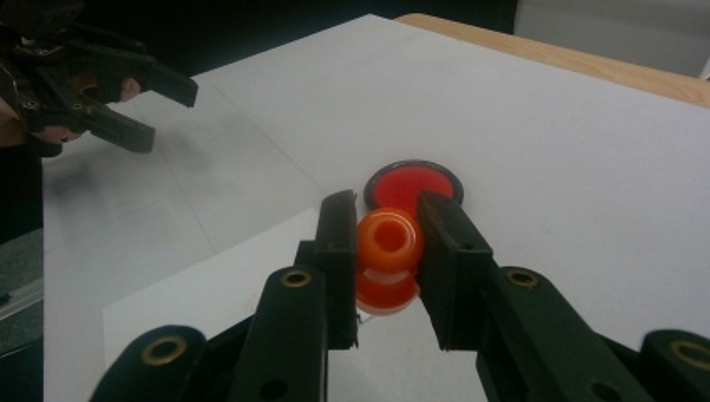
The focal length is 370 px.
The camera depth at the glossy orange spool at <385, 255> is 9 centimeters.
Of point <280, 340> and point <169, 295>, the lower depth value goes to point <280, 340>.
Point <565, 111> is at a depth of 33 centimeters.
The straight-line distance between point <280, 340> and the glossy orange spool at <385, 255> is 4 centimeters.
